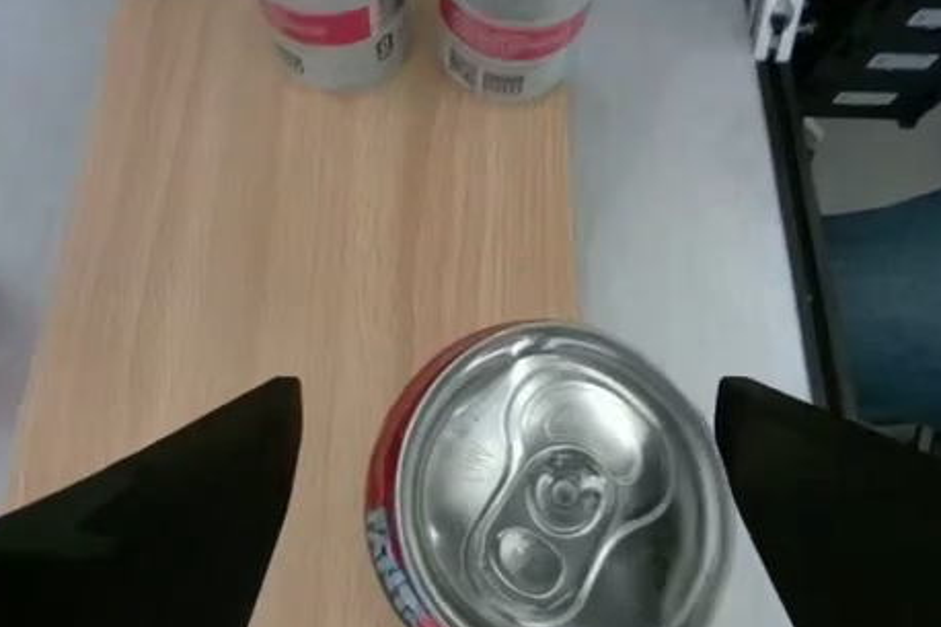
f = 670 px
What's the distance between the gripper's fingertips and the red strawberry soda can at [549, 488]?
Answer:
0.6 inches
